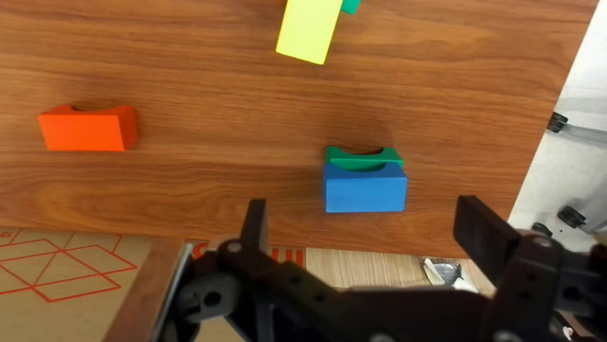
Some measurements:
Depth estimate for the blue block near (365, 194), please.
Approximately 0.276 m.

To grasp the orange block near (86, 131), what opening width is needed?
Looks like 0.033 m.

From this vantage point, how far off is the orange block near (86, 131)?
0.274 m, roughly.

